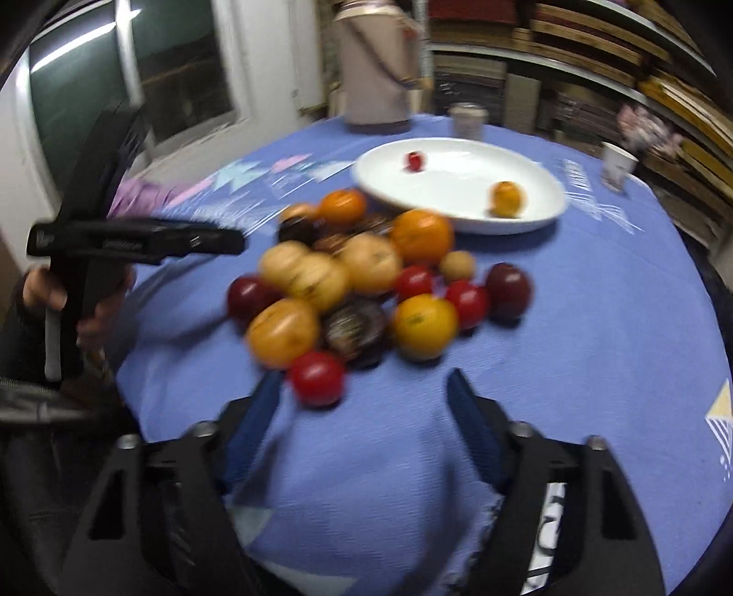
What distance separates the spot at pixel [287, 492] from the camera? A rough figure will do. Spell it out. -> five inches
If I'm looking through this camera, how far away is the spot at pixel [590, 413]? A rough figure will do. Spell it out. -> five inches
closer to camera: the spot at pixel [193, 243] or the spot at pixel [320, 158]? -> the spot at pixel [193, 243]
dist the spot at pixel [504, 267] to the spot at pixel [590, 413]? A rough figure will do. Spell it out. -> five inches
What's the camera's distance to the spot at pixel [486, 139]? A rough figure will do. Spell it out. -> twenty inches
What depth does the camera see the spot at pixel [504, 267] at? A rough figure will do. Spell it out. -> seven inches
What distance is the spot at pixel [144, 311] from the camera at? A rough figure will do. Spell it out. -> nine inches
